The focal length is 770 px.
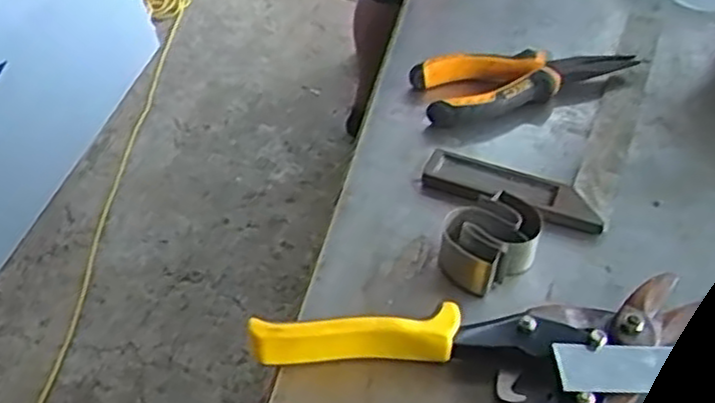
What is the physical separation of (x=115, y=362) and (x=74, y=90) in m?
0.877

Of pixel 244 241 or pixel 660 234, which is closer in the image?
pixel 660 234

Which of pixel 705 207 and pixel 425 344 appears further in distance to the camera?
pixel 705 207

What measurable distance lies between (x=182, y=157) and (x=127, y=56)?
0.403 meters

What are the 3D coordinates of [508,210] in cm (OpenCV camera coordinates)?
(8.4, 0.5, 42.4)

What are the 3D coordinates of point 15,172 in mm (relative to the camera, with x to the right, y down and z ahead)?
(-834, -71, 1867)

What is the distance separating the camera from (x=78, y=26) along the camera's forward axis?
1.840 metres

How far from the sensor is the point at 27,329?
4.251 feet

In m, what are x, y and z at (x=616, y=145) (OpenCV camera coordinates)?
(0.170, -0.037, 0.501)

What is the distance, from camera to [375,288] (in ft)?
1.382

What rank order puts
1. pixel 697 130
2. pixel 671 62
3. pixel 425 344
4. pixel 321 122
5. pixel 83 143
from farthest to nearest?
pixel 83 143 → pixel 321 122 → pixel 671 62 → pixel 697 130 → pixel 425 344

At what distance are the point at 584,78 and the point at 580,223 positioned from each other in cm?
14.5

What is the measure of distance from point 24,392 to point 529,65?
1032 millimetres

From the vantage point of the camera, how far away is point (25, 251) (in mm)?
1402

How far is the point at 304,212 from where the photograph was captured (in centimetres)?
150.2

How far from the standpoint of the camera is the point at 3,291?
52.95 inches

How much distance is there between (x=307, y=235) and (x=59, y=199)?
1.610 feet

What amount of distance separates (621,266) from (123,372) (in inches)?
39.12

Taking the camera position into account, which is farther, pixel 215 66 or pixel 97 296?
pixel 215 66

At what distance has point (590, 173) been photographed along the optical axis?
47.9 cm

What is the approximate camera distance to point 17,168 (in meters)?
1.870

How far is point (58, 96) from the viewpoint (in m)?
1.880

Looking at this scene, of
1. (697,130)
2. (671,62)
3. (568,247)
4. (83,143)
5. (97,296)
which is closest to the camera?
(568,247)
